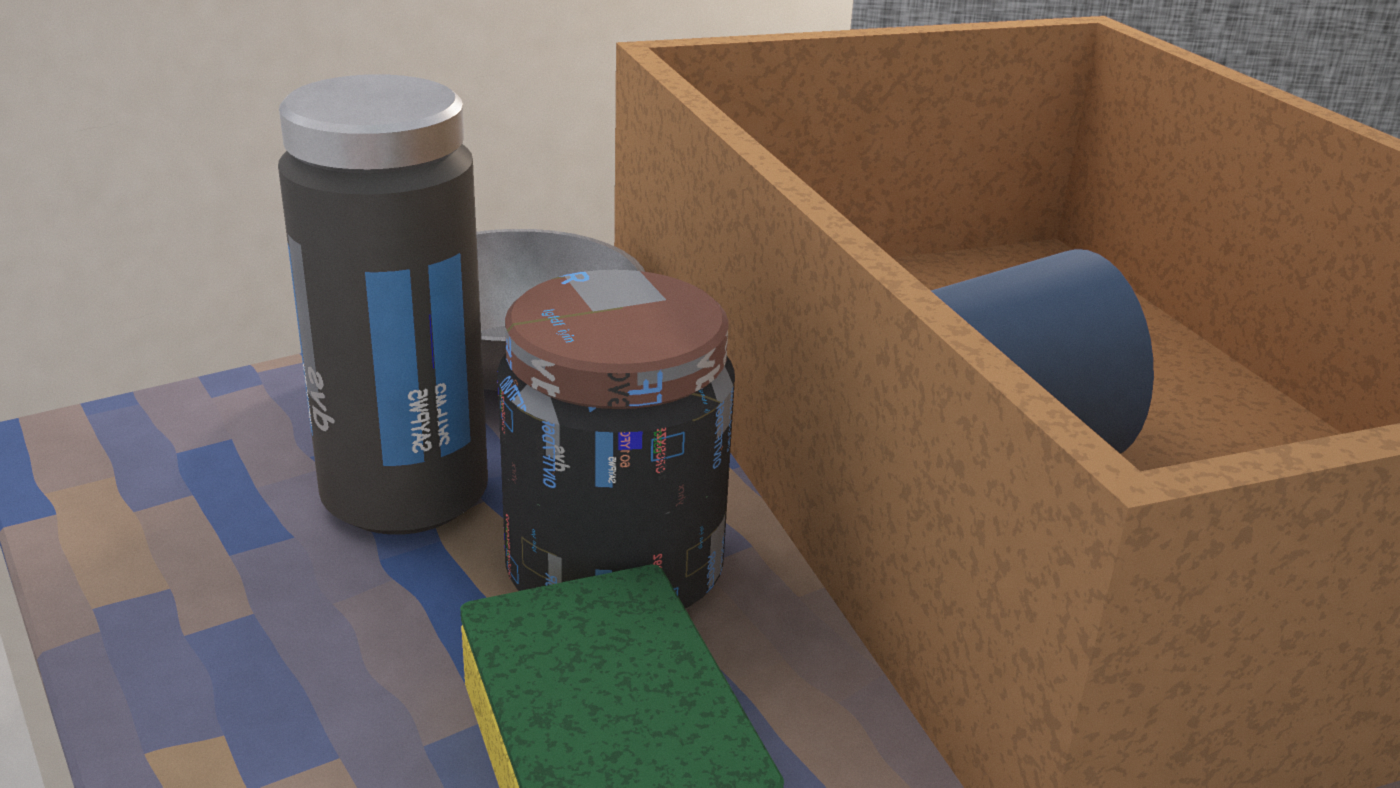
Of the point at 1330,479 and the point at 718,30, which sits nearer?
the point at 1330,479

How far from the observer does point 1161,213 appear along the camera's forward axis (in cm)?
63.1

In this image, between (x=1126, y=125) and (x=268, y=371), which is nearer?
(x=268, y=371)

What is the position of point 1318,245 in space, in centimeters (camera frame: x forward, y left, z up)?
(54.2, -25.6, 6.1)

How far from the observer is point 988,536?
13.28 inches

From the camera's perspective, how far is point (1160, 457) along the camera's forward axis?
52.2 centimetres

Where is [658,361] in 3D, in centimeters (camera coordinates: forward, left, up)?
(37.6, 1.2, 0.9)

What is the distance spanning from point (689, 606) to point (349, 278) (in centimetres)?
15.0

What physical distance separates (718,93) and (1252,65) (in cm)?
253.2

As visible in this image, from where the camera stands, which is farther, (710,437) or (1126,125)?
(1126,125)

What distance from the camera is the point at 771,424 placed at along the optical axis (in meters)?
0.47

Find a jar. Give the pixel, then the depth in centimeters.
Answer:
(386, 297), 41.0 centimeters

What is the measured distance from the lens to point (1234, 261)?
0.59m

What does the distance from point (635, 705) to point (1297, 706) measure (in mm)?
173

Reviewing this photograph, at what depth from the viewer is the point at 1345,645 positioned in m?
0.34

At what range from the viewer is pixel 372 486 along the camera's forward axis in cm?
44.4

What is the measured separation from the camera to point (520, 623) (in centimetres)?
37.5

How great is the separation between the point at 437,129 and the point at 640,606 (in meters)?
0.16
